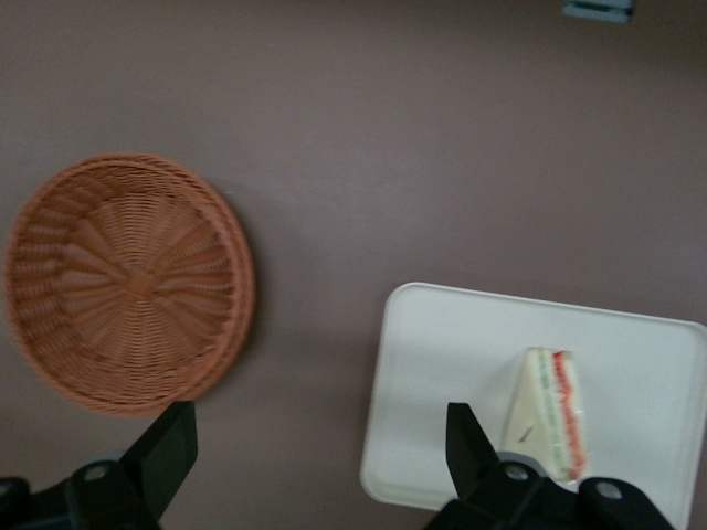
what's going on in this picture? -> a robot's black gripper fingers are over a grey-brown surface with a round woven basket on the left and a white tray holding a wedge-shaped sandwich on the right.
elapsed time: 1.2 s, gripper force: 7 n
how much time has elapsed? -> 1.2 s
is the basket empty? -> yes, it's empty
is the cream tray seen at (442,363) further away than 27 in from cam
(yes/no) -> No
